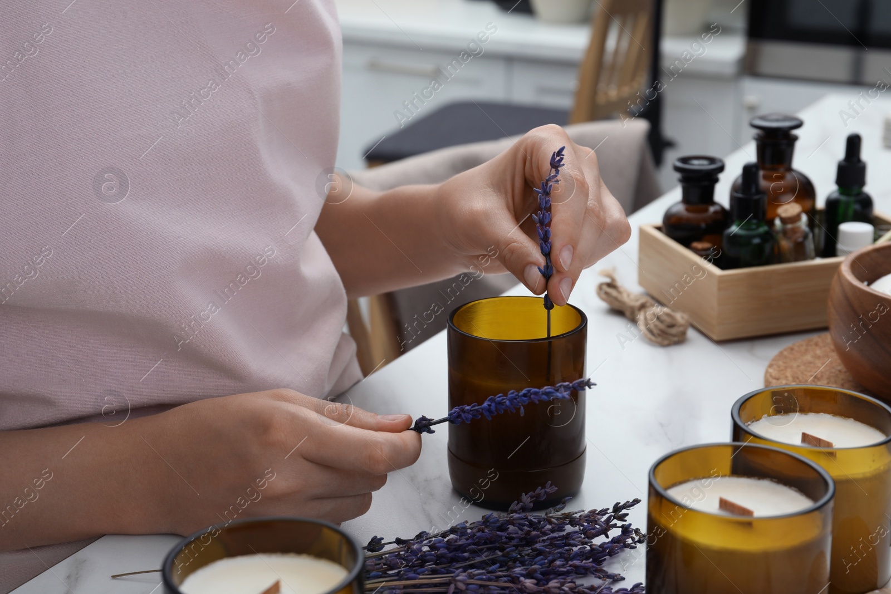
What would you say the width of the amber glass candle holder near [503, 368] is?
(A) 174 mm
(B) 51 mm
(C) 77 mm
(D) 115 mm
(C) 77 mm
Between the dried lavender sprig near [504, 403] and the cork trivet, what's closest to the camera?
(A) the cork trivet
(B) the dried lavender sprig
(B) the dried lavender sprig
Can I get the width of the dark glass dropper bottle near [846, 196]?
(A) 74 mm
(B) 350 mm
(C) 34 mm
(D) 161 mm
(C) 34 mm
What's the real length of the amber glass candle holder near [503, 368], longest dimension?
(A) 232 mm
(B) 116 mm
(B) 116 mm
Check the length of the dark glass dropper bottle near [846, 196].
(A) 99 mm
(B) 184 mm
(A) 99 mm
